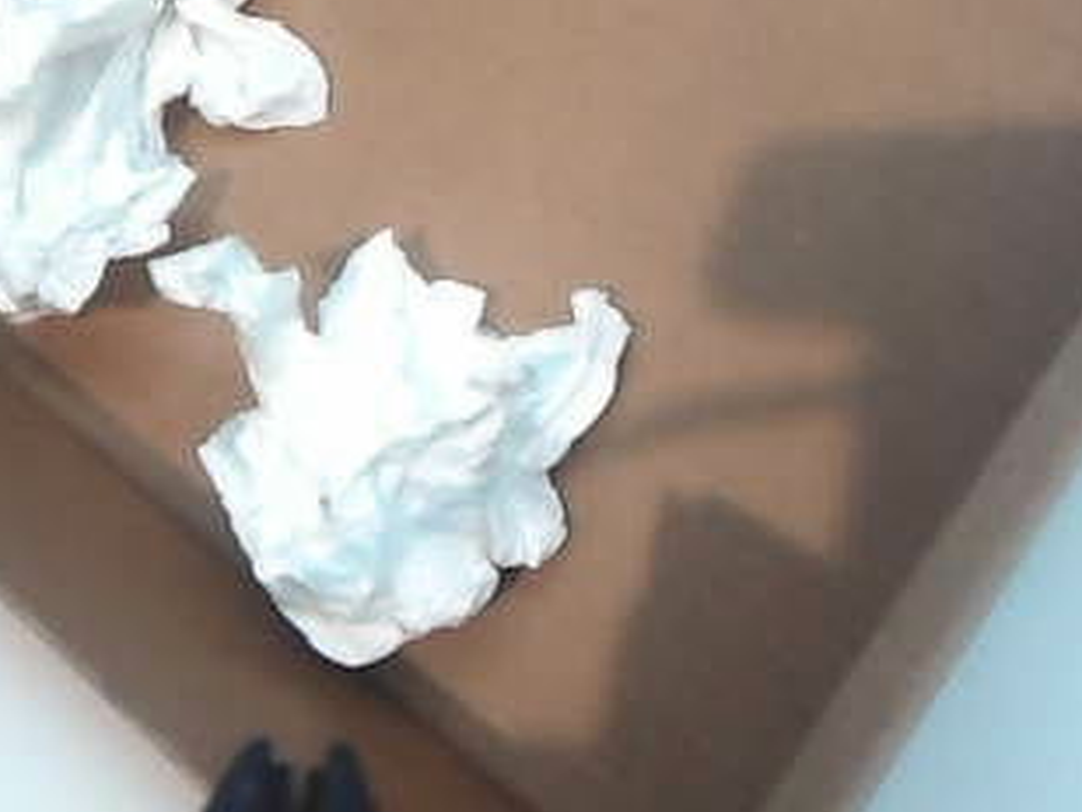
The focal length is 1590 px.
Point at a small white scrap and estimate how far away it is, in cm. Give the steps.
Pixel: (379, 484)
Edges: (213, 473), (618, 362)
Size in the image = √((618 − 213)² + (473 − 362)²) = 420 px
True size ≈ 5.6 cm
Distance = focal length × true size ÷ size in the image = 1590 × 5.6 ÷ 420 = 21.2 cm
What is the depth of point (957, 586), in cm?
14.8
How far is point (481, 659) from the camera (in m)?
0.22
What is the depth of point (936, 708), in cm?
20.2
